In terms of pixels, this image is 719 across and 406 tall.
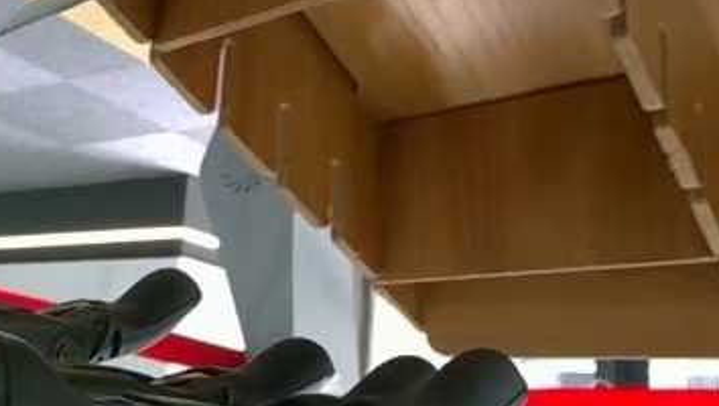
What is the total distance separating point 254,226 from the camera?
1.412 meters

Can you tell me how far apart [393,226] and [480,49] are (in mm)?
58

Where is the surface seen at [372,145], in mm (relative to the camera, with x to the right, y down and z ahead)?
(3, -18, 268)

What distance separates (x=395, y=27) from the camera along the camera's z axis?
0.238 m

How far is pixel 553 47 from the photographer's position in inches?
9.10

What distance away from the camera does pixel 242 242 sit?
1417mm

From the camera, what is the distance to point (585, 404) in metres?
1.547

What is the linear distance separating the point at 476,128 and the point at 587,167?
0.117ft

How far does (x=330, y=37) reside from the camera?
0.809ft

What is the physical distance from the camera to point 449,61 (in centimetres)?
24.5

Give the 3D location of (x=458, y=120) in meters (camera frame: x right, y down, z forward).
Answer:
(0.028, -0.024, 0.257)

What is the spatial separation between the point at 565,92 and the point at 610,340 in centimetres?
6.8

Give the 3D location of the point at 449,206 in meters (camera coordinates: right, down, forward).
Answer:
(0.025, 0.001, 0.252)

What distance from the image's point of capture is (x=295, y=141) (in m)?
0.237

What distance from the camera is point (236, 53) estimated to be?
21.9 cm
